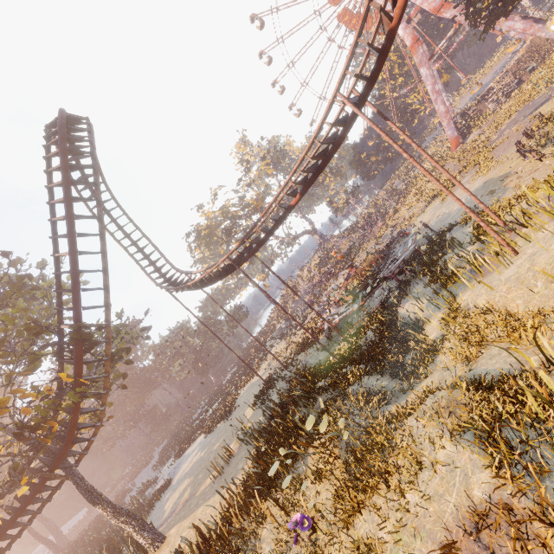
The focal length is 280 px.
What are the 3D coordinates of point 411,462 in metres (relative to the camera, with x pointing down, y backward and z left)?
(3.95, -5.89, -2.86)

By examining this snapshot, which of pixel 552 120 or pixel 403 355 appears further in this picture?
pixel 552 120

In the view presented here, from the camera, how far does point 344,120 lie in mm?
12367

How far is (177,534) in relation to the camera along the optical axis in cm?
1434

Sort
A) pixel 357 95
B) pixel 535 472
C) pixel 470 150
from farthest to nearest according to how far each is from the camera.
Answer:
1. pixel 470 150
2. pixel 357 95
3. pixel 535 472

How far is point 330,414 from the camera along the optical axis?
10.3 m

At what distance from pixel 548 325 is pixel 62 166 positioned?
1988 centimetres

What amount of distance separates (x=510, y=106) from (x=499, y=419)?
4727cm

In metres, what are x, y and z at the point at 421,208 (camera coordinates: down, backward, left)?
(-7.87, -31.67, -16.58)

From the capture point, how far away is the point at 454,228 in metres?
18.9

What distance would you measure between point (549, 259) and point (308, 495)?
34.9ft

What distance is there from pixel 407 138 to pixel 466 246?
7546 mm

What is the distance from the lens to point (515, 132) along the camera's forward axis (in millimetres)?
24047

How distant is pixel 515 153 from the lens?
2002cm

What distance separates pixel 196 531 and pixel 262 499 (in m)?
2.52

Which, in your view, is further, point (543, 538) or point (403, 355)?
point (403, 355)

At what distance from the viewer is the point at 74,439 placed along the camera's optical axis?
14469 millimetres

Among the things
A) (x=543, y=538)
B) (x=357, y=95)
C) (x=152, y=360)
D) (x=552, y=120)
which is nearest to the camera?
(x=543, y=538)

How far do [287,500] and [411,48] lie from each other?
5492 centimetres

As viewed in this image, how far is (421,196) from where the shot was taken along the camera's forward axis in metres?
37.0

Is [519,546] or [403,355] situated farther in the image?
[403,355]

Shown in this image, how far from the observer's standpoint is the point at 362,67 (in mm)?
11734

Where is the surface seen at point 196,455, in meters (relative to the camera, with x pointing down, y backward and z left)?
(17.06, -26.44, 7.72)
